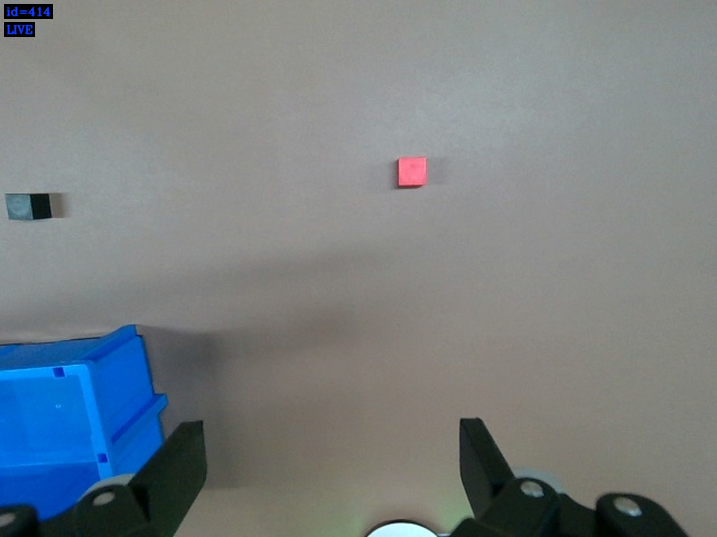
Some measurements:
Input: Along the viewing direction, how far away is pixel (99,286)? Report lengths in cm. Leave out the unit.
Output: 64.3
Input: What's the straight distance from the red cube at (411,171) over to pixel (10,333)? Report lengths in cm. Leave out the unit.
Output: 66.2
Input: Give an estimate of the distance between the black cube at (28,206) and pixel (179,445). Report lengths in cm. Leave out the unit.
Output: 63.6
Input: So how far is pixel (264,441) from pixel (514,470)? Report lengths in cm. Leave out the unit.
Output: 39.1
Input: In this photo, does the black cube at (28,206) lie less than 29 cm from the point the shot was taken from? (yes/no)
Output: no
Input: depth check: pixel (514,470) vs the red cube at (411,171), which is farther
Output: pixel (514,470)
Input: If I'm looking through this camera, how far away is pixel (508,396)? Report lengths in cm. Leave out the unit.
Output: 63.9
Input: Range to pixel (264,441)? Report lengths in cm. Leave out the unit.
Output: 68.0
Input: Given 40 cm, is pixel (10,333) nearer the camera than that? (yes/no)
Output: no
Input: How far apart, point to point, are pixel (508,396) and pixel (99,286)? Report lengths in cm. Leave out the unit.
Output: 63.0
